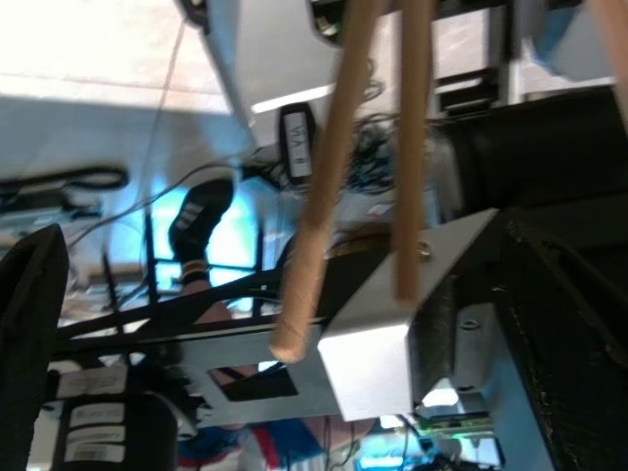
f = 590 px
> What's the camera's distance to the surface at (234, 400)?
It's about 411 mm away.
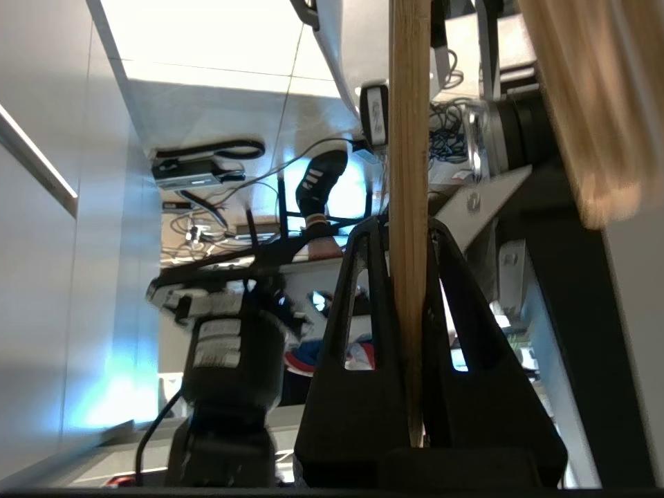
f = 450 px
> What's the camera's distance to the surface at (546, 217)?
It's about 311 mm away.
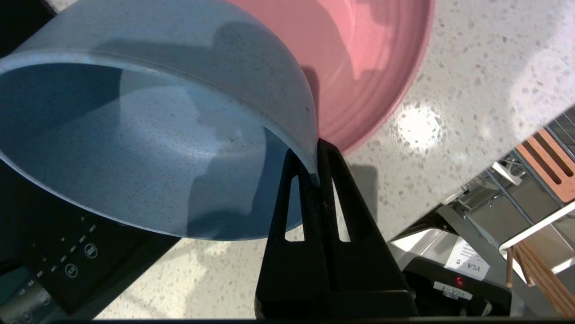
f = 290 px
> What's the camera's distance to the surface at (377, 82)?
It's about 184 mm away.
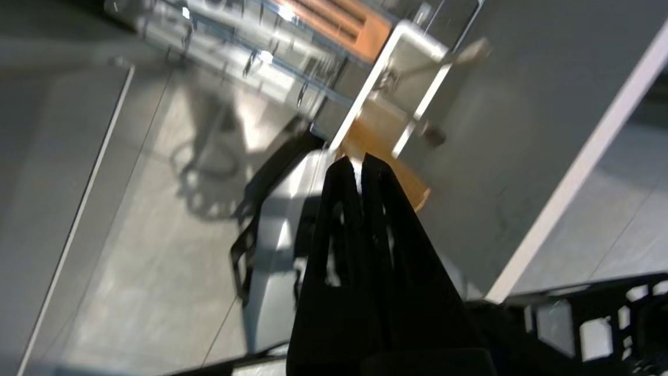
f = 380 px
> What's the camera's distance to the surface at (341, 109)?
It's about 434 mm away.
